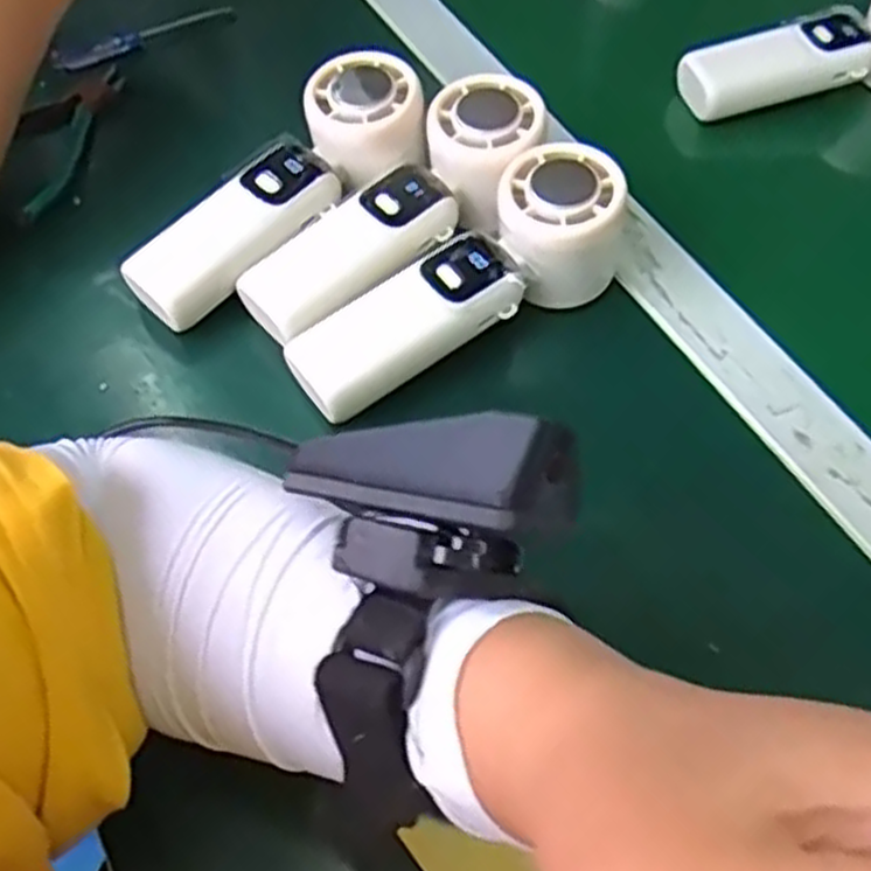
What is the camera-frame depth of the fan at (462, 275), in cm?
41.4
